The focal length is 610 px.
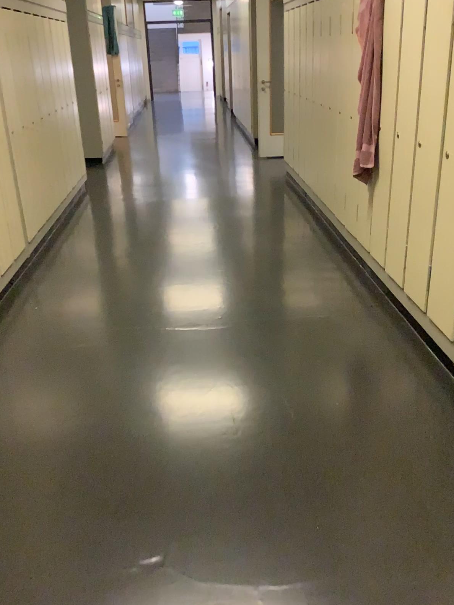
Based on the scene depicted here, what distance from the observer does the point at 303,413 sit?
8.46ft

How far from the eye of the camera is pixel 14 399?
2766 millimetres

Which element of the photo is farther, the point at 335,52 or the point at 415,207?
the point at 335,52

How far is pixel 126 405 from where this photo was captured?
106 inches

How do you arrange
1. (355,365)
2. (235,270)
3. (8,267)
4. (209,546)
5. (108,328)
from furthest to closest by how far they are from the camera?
(235,270) > (8,267) > (108,328) > (355,365) > (209,546)

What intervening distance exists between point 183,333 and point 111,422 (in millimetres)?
881

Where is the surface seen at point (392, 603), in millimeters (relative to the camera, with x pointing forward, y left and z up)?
(1699, -458, -832)

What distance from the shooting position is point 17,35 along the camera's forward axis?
14.7 feet

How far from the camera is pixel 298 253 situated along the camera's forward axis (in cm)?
453

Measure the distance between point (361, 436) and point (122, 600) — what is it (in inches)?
43.3

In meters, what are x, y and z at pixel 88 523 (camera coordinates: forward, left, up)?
(2.04, 0.46, -0.73)

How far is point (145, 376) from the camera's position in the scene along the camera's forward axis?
2.92 m

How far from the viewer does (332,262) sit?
14.2ft

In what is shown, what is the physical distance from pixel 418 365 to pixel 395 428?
546 mm

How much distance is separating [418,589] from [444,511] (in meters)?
0.35

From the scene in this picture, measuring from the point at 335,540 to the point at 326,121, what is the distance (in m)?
3.60

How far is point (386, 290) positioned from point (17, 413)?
7.22 ft

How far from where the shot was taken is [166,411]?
264cm

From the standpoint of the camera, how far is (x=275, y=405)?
8.69ft

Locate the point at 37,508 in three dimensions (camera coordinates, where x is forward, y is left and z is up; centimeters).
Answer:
(211, 65, -71)

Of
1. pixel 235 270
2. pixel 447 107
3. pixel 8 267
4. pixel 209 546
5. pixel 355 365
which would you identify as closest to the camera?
pixel 209 546

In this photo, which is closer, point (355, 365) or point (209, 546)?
point (209, 546)
